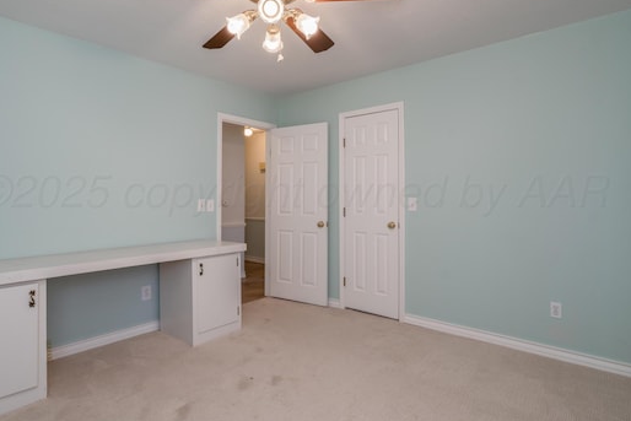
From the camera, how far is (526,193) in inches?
116

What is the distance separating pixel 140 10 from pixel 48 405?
246 centimetres

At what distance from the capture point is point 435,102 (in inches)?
132

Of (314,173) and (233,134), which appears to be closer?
(314,173)

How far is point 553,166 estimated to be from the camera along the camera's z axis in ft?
9.25

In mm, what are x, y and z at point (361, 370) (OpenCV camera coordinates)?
(306, 1081, 2562)

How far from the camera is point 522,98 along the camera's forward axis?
2.92 metres

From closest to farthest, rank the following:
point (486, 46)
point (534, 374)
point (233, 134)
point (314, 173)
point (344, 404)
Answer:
point (344, 404) → point (534, 374) → point (486, 46) → point (314, 173) → point (233, 134)

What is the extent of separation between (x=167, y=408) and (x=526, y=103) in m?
3.24

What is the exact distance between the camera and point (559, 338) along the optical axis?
112 inches

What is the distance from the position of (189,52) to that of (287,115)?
5.29 ft

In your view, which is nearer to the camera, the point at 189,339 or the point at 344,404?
the point at 344,404

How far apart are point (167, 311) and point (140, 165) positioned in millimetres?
1305

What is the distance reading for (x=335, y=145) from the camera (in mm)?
4001

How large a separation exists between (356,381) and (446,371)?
2.14 feet

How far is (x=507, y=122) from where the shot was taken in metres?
2.99

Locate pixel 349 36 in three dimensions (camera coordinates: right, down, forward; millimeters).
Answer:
(252, -1328, 2742)

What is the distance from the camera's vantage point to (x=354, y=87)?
382 centimetres

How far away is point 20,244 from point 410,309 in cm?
321

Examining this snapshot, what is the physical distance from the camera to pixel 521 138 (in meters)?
2.94

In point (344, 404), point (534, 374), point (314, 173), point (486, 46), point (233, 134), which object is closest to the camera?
point (344, 404)

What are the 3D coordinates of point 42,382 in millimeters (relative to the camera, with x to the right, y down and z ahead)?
(-1591, 997, 2075)
